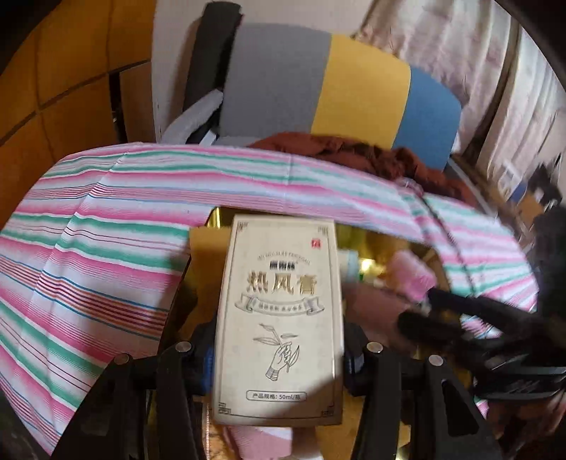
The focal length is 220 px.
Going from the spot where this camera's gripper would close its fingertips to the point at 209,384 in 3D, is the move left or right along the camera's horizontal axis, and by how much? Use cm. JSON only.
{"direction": "left", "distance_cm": 2.6}

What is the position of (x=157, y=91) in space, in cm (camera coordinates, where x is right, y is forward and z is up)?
(-68.0, 85.2, 87.5)

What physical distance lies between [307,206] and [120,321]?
0.272 meters

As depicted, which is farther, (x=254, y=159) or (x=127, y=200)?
(x=254, y=159)

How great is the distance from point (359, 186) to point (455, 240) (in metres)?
0.240

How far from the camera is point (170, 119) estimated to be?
39.82 inches

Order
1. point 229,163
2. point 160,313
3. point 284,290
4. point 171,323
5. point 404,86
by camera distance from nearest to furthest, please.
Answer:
point 284,290 → point 171,323 → point 160,313 → point 229,163 → point 404,86

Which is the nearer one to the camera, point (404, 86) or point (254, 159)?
point (254, 159)

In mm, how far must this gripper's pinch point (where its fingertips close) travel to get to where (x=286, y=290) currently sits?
39

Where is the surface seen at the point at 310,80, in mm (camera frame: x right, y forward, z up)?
(122, 646, 636)

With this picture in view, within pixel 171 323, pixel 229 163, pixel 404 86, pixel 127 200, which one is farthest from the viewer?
pixel 404 86

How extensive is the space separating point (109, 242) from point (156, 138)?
1.226 meters

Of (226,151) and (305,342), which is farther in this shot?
(226,151)

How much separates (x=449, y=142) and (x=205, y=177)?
1163 mm

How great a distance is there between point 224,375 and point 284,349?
0.027 meters

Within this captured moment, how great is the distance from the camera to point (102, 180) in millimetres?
271

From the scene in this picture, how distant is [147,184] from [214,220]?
17.4 cm

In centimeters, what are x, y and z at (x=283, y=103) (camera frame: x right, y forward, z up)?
(2.0, 71.6, 55.7)

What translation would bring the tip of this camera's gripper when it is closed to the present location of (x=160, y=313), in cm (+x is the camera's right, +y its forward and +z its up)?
(-11.3, 4.9, -2.9)

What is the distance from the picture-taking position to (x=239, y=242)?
0.109 m

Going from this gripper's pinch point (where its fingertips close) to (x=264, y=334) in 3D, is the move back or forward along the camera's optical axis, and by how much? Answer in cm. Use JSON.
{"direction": "back", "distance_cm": 4.5}

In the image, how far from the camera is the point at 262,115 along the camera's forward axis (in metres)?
0.751

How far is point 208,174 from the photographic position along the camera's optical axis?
312mm

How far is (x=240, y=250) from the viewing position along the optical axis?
0.107 metres

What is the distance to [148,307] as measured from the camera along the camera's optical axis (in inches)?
7.08

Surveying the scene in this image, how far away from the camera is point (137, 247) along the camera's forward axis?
0.215m

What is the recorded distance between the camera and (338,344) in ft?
0.269
